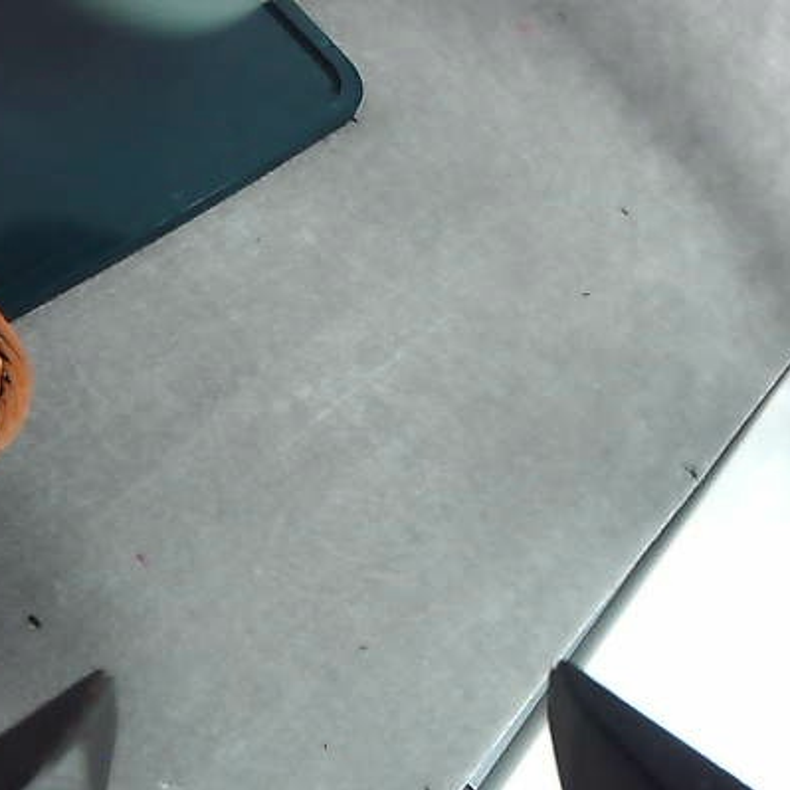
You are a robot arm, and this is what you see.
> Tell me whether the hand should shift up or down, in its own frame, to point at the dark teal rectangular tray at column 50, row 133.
up
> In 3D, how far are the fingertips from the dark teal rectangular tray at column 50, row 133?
0.339 metres
